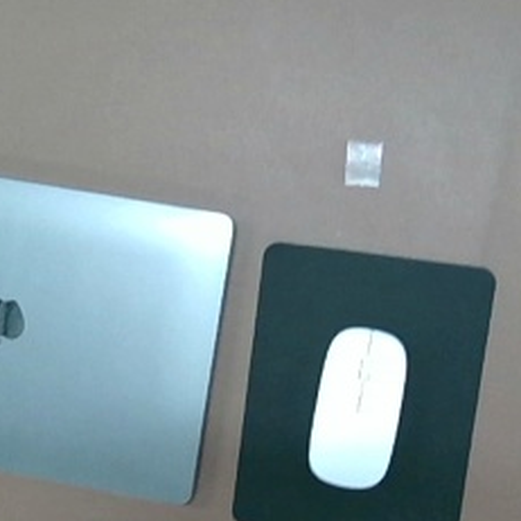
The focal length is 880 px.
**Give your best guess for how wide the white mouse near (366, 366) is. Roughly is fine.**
It's about 6 centimeters across.

